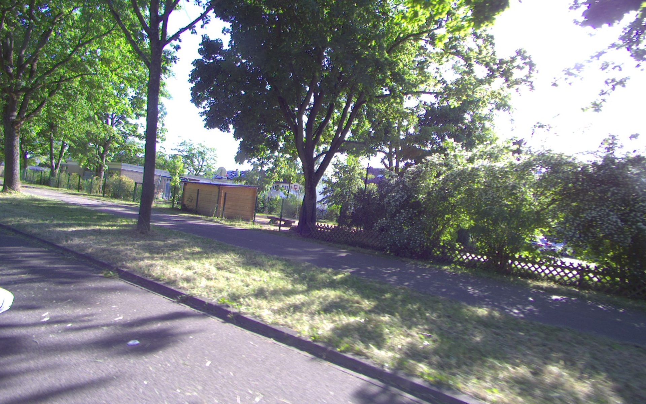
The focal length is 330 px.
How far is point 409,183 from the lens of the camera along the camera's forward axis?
12.2 m

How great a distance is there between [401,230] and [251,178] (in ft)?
133

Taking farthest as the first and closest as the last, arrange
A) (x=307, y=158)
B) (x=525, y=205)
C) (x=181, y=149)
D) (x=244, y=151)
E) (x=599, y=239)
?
(x=181, y=149) > (x=244, y=151) > (x=307, y=158) > (x=525, y=205) > (x=599, y=239)

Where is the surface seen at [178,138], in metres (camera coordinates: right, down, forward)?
(-33.44, -15.97, 76.04)

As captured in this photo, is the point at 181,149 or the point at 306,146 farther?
the point at 181,149

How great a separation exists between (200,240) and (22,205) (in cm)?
904

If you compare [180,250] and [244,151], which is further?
[244,151]

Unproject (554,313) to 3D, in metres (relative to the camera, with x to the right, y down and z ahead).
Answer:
(4.36, 1.87, 6.28)

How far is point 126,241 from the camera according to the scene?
8.04 m

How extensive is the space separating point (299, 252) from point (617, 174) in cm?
838

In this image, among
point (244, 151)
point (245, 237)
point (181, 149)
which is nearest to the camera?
point (245, 237)

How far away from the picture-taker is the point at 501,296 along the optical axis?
733cm

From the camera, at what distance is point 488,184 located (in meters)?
10.2

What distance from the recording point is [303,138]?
644 inches

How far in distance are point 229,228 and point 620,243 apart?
12953 millimetres

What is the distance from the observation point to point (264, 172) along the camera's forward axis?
53.5 metres

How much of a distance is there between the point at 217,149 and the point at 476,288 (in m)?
79.2

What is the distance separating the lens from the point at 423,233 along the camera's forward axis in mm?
11863

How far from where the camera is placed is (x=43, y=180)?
119 ft

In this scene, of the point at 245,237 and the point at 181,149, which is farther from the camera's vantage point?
the point at 181,149

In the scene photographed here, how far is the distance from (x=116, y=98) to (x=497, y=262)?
21.3 meters

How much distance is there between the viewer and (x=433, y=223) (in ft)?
40.5

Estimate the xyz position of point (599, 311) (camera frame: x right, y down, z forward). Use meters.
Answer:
(5.74, 2.01, 6.92)
